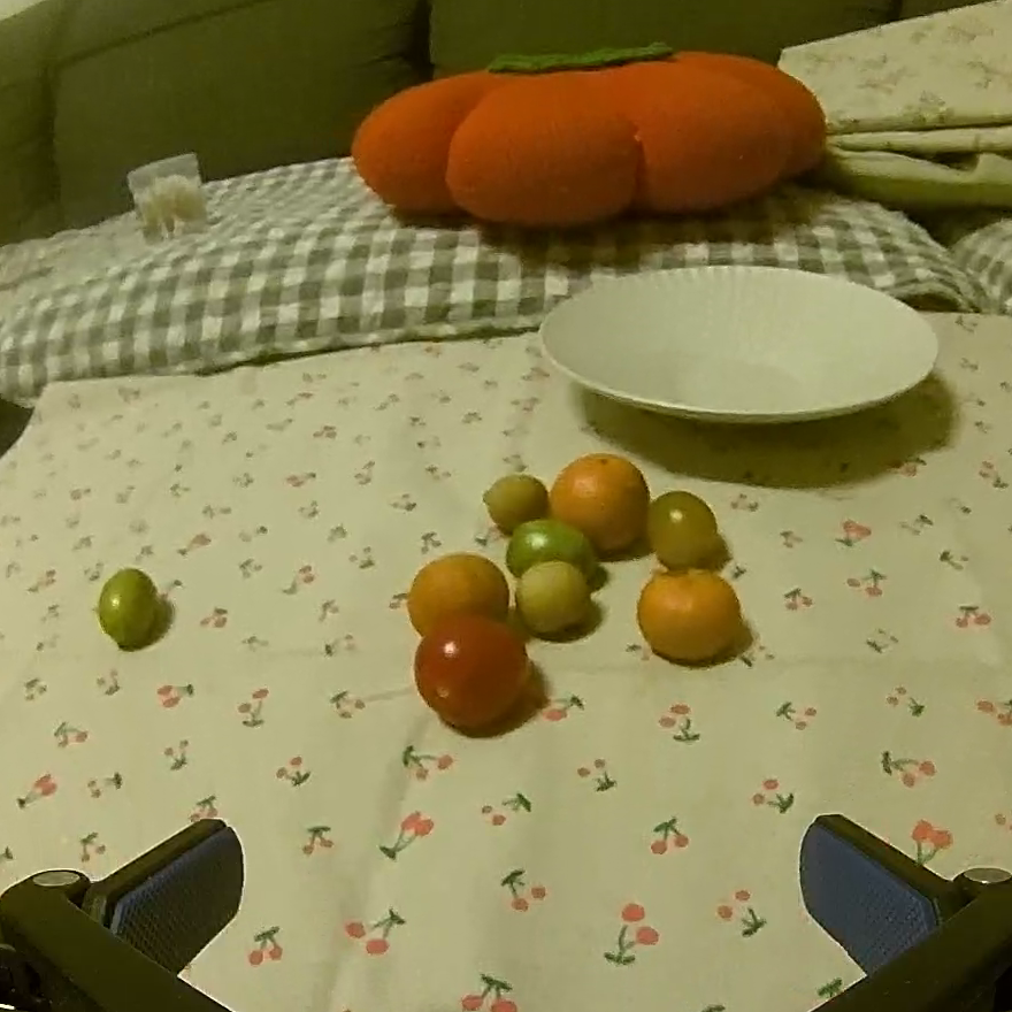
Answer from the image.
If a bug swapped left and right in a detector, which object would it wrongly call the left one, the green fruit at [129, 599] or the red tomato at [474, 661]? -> The red tomato
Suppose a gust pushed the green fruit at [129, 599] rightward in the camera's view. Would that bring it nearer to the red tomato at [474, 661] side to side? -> Yes
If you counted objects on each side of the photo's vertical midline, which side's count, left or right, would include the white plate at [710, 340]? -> Right
